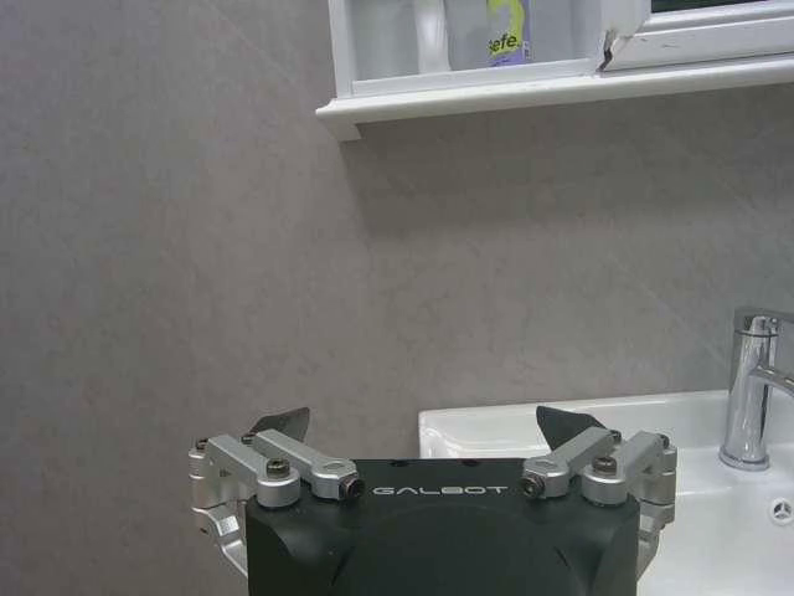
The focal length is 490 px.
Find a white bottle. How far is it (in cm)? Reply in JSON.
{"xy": [428, 65], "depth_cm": 54.3}
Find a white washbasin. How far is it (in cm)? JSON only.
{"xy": [723, 546], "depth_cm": 54.2}
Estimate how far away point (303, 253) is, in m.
0.66
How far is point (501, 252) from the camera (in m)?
0.64
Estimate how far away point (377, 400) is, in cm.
68.0
